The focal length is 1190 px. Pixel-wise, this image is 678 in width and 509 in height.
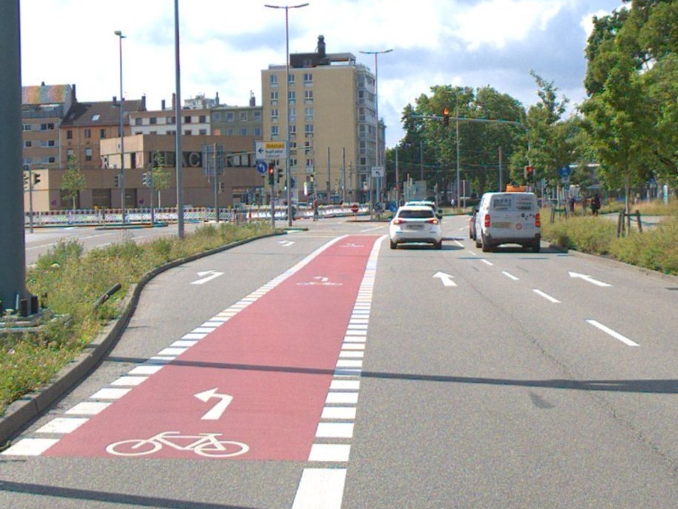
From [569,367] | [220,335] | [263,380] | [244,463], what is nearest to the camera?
[244,463]

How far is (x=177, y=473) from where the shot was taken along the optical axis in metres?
6.88

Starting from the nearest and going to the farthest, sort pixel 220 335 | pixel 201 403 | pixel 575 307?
pixel 201 403 → pixel 220 335 → pixel 575 307

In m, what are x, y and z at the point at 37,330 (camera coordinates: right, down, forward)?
(-2.93, 0.70, 11.57)

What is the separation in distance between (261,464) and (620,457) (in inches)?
84.1

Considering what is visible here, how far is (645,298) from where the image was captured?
19.5 m

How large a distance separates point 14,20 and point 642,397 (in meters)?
7.09

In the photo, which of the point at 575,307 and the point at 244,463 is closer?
the point at 244,463

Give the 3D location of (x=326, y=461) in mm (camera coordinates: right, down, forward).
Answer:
(-71, 1158, 7043)

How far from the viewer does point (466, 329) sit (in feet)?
47.6

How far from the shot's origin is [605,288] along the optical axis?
2154 centimetres

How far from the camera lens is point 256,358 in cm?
1178

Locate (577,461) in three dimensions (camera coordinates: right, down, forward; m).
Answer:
(1.40, 1.16, 7.08)

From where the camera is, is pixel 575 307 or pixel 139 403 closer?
pixel 139 403

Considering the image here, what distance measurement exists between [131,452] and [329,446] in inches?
48.0

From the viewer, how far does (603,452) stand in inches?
289

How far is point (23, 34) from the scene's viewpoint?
40.2 feet

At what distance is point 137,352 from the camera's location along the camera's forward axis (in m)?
12.2

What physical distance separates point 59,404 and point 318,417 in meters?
1.99

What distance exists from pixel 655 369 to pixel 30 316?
602cm

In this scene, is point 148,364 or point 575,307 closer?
point 148,364

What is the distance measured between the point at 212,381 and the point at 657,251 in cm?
1780

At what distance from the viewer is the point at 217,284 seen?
23.0 metres
